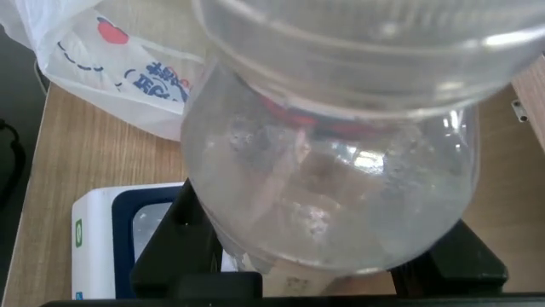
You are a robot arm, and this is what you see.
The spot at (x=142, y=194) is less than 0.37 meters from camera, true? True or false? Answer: True.
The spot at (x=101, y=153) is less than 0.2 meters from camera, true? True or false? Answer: False.
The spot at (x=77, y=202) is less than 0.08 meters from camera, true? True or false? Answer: False.
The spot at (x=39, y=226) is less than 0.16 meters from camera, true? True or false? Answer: False.
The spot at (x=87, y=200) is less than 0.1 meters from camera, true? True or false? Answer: False.
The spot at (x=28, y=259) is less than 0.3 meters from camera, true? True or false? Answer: True.
